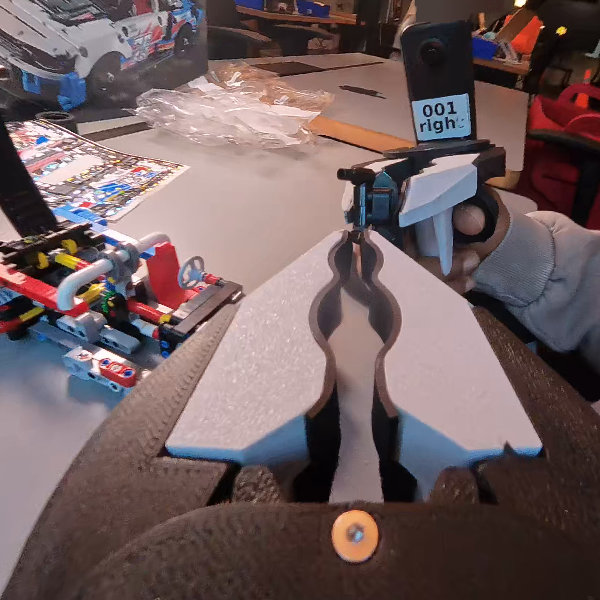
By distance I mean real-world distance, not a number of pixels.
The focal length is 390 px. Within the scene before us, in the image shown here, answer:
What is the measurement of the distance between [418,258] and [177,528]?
223 millimetres

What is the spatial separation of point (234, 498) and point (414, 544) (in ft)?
0.088

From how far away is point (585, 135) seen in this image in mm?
814

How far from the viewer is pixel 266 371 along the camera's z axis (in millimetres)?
81

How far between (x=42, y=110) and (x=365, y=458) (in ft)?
1.990

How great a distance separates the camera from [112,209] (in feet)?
1.362

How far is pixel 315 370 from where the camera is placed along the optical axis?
0.080 metres

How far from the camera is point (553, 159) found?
0.855 m

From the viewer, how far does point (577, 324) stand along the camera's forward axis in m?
0.289

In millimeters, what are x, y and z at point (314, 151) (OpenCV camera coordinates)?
(29, -245, 620)

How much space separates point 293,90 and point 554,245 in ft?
1.936

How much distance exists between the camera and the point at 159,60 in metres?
0.638

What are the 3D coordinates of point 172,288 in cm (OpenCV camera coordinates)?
(-8.5, -1.0, 28.6)

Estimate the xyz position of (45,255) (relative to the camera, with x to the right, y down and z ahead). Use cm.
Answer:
(-16.0, -3.1, 27.8)

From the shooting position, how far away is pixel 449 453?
6.4 cm

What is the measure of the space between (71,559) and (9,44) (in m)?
0.632

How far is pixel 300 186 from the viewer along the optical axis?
509 mm
